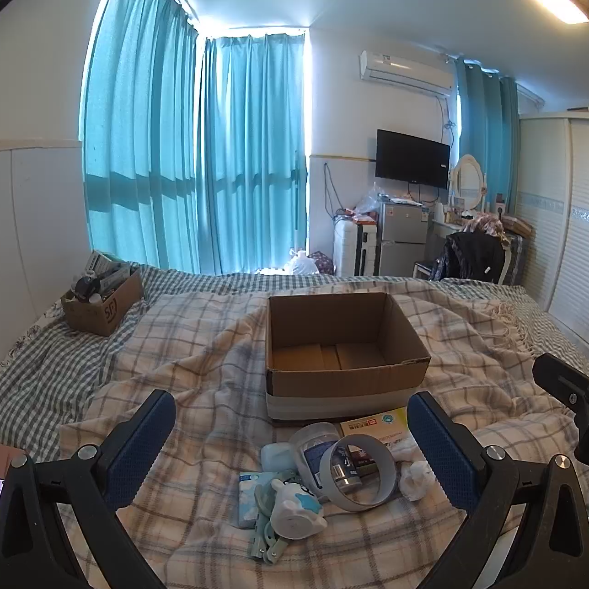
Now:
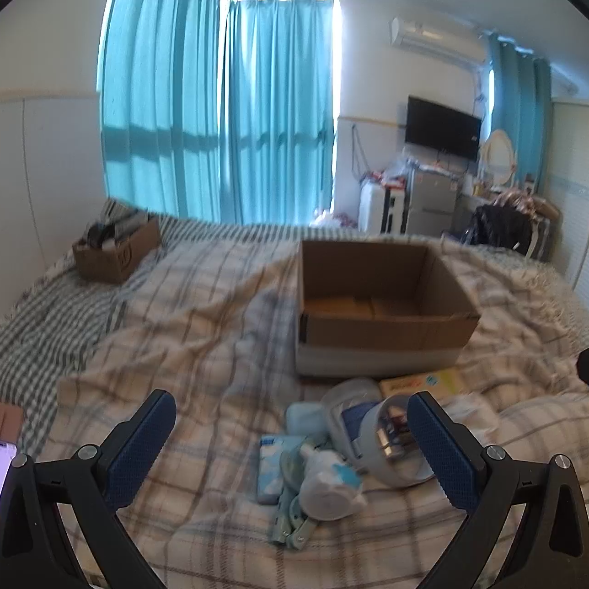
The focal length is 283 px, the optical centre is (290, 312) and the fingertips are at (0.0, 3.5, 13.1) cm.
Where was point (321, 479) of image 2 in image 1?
[286, 506]
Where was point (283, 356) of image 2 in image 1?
[256, 403]
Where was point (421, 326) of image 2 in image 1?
[375, 372]
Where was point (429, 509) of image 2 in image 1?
[382, 528]
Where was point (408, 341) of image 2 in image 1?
[362, 387]
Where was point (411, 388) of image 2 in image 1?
[369, 428]
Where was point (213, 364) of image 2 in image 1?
[196, 412]
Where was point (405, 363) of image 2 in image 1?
[363, 405]
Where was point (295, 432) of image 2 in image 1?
[269, 469]
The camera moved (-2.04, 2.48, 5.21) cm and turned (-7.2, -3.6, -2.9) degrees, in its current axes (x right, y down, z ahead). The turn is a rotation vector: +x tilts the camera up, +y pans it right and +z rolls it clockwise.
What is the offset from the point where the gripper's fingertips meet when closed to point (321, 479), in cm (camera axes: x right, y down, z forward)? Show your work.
In image 1: (286, 506)
Lens distortion: too large to triangulate
Depth by eye ≈ 17.9 cm
Right of the camera ≈ 2.3 cm
Down from the camera ≈ 12.2 cm
Offset = (right, down, depth) − fingertips = (2.3, 12.2, 17.9) − (0.0, 3.5, 13.1) = (2.3, 8.7, 4.8) cm
Between the fingers? no
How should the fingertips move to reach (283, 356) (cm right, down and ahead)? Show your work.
In image 1: (256, 403)
Lens distortion: too large to triangulate
Depth by eye ≈ 36.6 cm
Right of the camera = (x − centre x) × depth / focal length = (283 − 290) × 36.6 / 283 = -0.9 cm
Down from the camera = (y − centre y) × depth / focal length = (356 − 312) × 36.6 / 283 = 5.7 cm
Offset = (right, down, depth) − fingertips = (-0.9, 5.7, 36.6) − (0.0, 3.5, 13.1) = (-0.9, 2.2, 23.5) cm
Between the fingers? no
